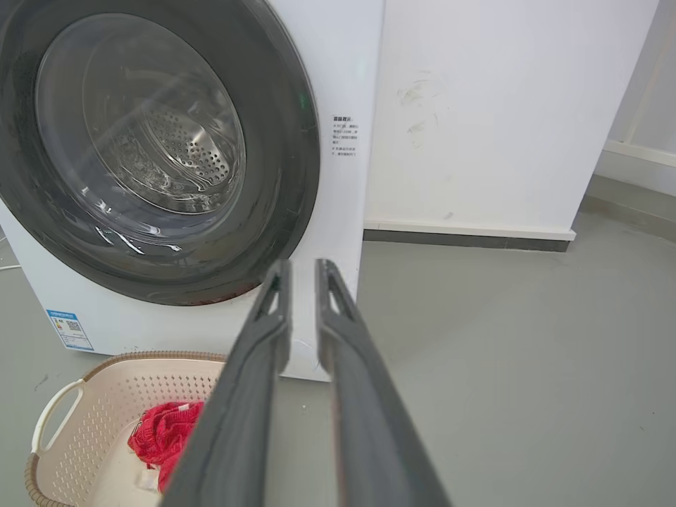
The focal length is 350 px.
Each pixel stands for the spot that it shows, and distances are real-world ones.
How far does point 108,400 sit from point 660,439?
968mm

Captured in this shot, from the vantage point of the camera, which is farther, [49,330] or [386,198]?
[386,198]

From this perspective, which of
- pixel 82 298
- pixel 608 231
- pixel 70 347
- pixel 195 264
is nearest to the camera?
pixel 195 264

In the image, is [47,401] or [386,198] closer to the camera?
[47,401]

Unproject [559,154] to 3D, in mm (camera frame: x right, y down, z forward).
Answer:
(603, -272, 1020)

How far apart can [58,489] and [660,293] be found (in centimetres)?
140.6

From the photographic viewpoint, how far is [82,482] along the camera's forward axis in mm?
475

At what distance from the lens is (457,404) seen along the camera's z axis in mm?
698

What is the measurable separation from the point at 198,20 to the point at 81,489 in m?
0.649

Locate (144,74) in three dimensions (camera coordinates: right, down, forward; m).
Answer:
(-0.249, -0.232, 0.420)

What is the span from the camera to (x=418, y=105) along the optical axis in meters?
0.958

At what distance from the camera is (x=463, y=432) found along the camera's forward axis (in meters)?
0.653

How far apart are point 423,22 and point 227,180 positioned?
673mm

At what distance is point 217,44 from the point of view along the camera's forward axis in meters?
0.347

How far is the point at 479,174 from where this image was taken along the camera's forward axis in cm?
105.3

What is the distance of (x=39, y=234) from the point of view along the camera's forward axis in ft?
1.597

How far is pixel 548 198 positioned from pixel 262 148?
3.211 ft

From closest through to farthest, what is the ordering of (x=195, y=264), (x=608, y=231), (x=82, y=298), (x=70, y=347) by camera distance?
(x=195, y=264) → (x=82, y=298) → (x=70, y=347) → (x=608, y=231)

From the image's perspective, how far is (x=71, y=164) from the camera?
0.485 m

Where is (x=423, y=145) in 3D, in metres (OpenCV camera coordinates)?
(0.235, -0.304, 1.014)

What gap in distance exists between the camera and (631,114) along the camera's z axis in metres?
1.373

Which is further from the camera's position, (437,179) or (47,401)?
(437,179)

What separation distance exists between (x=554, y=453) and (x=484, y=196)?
68.6 centimetres
